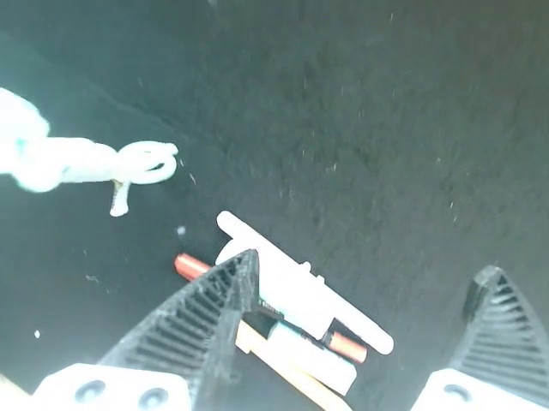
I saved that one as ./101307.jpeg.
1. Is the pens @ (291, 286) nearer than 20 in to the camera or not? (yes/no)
yes
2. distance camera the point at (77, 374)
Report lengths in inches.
3.9
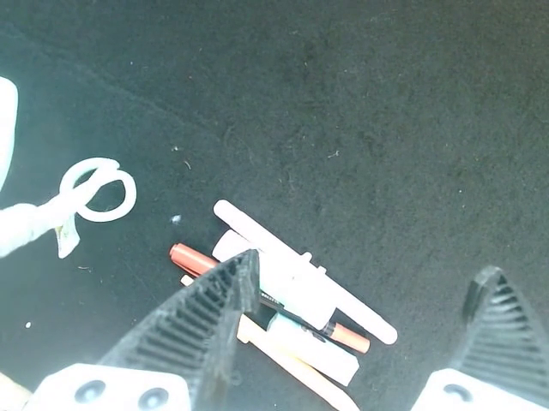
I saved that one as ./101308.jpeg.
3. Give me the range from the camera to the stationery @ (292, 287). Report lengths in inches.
9.5
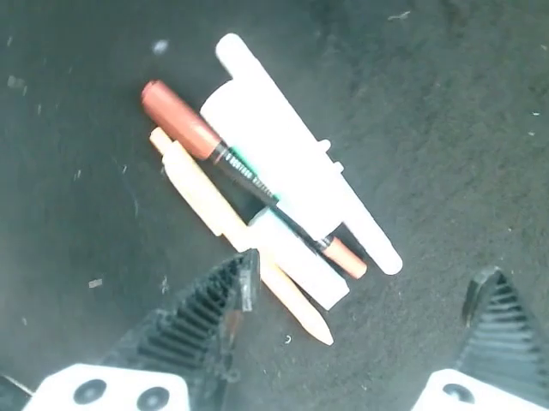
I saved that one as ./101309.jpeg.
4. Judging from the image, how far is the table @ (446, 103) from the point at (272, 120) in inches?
3.4
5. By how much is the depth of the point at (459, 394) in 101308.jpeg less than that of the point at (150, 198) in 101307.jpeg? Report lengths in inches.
7.0
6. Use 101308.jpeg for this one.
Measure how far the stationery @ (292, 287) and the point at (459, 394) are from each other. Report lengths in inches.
6.0
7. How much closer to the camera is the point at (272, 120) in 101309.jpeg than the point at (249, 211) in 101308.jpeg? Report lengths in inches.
2.9
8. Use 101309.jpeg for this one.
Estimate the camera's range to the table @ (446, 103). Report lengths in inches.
7.5
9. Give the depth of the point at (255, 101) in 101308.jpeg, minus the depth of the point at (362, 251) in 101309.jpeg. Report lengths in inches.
1.9
